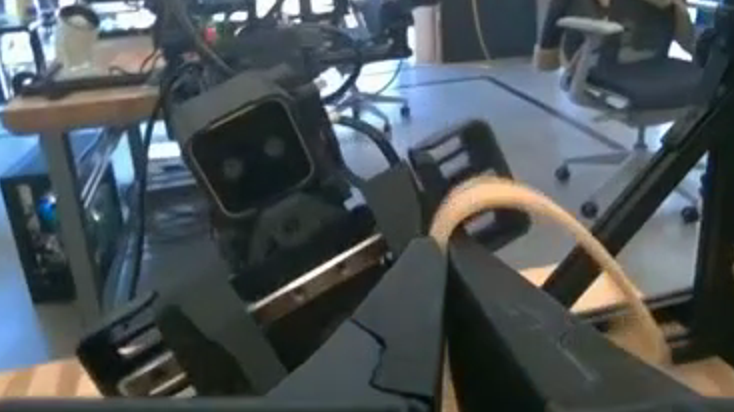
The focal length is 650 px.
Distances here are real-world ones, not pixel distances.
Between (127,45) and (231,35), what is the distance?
6.129 ft

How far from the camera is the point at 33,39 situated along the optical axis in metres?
3.665

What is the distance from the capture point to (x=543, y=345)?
0.226 ft

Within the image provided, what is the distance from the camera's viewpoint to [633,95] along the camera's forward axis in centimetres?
249.3

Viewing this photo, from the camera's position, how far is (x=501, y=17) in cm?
469.3

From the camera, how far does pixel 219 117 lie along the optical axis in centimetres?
25.8

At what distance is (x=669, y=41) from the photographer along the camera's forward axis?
2731mm

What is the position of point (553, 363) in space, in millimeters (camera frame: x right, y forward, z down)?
(19, 65, 15)

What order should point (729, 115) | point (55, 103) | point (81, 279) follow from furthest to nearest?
point (81, 279) > point (55, 103) > point (729, 115)

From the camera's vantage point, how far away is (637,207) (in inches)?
18.76

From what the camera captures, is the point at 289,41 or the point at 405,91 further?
the point at 405,91

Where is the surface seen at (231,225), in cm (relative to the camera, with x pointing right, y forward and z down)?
(-5.7, 27.5, 0.7)

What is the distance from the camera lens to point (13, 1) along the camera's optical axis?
12.129 feet

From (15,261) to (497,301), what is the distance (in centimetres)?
286.1

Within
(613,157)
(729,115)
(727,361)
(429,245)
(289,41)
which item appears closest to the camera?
(429,245)

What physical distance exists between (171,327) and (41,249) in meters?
2.254

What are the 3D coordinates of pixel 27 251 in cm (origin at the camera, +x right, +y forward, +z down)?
(-115.1, 224.2, 14.8)

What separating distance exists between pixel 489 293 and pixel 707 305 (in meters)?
0.537

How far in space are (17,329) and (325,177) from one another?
222.0 cm

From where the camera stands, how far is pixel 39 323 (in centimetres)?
217.1

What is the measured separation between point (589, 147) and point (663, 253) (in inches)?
47.13

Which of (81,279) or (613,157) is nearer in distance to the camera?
(81,279)
